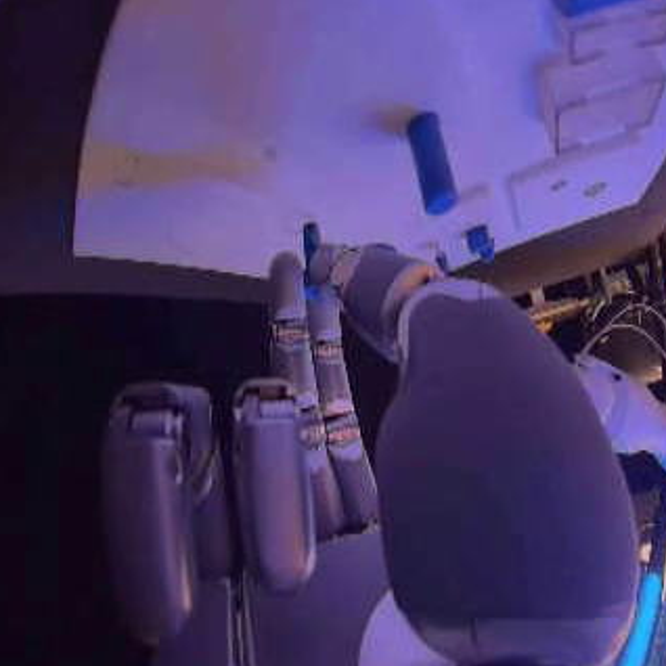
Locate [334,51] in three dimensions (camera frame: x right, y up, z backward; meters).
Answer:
(-0.004, 0.090, -0.094)

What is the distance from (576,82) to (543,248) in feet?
1.014

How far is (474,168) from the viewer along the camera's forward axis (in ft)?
0.551

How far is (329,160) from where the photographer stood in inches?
6.04

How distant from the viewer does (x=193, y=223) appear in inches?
7.08

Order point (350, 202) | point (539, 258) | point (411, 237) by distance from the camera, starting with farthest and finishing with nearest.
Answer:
1. point (539, 258)
2. point (411, 237)
3. point (350, 202)

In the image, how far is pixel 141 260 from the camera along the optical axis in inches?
7.87

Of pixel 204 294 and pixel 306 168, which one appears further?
pixel 204 294

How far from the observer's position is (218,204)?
16.9 centimetres

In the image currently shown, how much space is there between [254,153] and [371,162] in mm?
68

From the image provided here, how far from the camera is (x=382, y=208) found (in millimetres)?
206

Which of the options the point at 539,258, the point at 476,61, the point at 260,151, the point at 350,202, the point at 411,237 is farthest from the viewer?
the point at 539,258

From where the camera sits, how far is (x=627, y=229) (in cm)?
27.1

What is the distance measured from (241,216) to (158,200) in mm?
57

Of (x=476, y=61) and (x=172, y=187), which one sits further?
(x=172, y=187)

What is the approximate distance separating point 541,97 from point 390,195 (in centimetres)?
11.2

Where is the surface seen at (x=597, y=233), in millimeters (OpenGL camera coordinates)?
(375, 130, -283)

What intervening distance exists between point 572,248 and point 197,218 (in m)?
0.494

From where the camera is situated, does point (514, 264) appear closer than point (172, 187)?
No

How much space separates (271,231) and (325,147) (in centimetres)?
8.2

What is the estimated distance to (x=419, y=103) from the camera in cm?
12.0

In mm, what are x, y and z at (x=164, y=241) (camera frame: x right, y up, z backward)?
(-125, 54, -189)

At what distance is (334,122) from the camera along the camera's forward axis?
0.422ft
